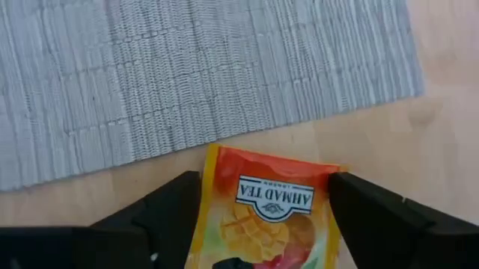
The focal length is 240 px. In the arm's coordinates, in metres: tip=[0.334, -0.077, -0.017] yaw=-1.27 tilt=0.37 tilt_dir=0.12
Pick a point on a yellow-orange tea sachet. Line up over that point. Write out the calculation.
Yellow-orange tea sachet: at (266, 213)
Spot straight below the gripper: (264, 176)
Error right in the picture ≈ -0.001 m
Error up in the picture ≈ -0.013 m
Picture right, in the arm's axes = (cos(yaw), sin(yaw)) = (cos(-1.27), sin(-1.27)) = (0.296, -0.955)
Picture up, in the arm's axes = (-sin(yaw), cos(yaw)) = (0.955, 0.296)
Move = error right * picture right + error up * picture up = -0.001 * (0.296, -0.955) + (-0.013) * (0.955, 0.296) = (-0.013, -0.003) m
Target = tip + move = (0.334, -0.077) + (-0.013, -0.003) = (0.321, -0.080) m
Distance to move = sqrt((-0.013)^2 + (-0.003)^2) = 0.013 m
Lined up before moving (within 0.02 m)? 0.013 < 0.02, so yes
